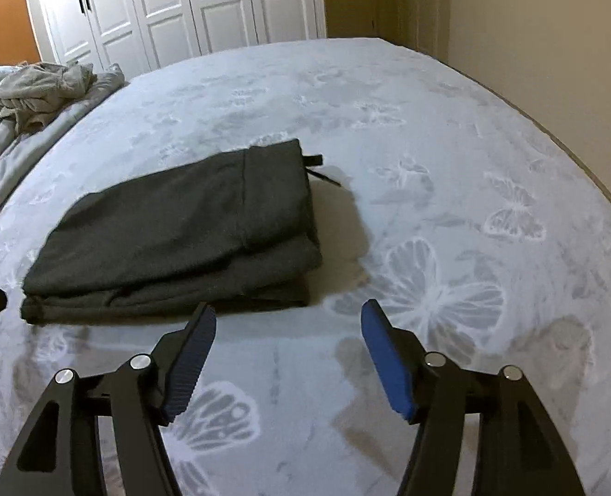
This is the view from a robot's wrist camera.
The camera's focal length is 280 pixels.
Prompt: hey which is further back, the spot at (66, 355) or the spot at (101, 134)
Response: The spot at (101, 134)

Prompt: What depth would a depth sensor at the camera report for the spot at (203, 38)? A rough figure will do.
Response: 148 cm

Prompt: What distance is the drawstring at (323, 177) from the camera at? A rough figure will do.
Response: 31 cm

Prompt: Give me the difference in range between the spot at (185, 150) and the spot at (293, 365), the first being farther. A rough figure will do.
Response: 22 cm

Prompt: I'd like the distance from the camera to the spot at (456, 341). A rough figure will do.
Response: 18 cm

